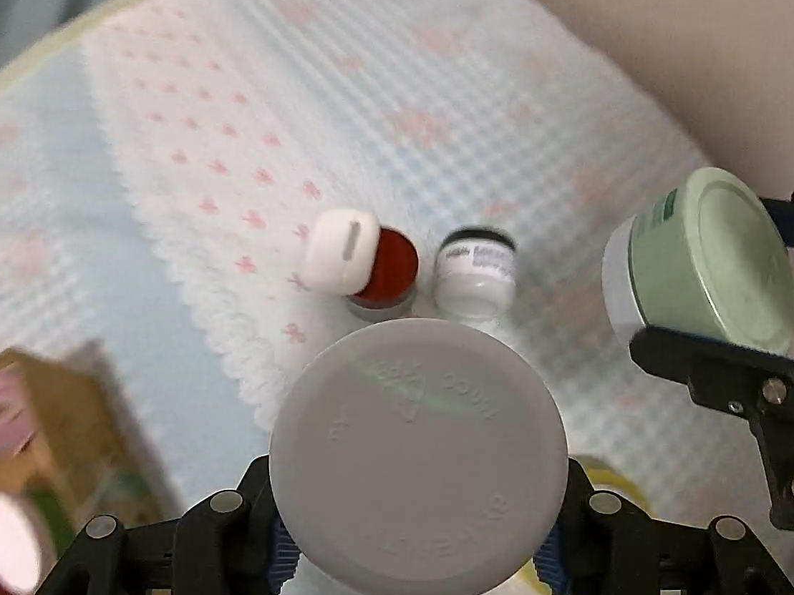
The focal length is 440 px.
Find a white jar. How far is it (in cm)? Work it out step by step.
Position in the image: (478, 282)
Edges: (433, 274), (515, 278)
Apparent size = √((515 − 433)² + (278 − 274)²) = 82 px
Actual size ≈ 5.5 cm
Distance from the camera = focal length × actual size / apparent size = 440 × 5.5 / 82 = 29.5 cm
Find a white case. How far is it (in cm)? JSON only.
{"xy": [344, 252], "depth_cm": 27.3}
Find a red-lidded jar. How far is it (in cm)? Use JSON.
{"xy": [392, 275], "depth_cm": 28.6}
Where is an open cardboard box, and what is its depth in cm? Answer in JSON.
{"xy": [71, 425], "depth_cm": 19.8}
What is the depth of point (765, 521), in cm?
29.2
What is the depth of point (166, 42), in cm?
37.3
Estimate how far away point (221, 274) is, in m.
0.313
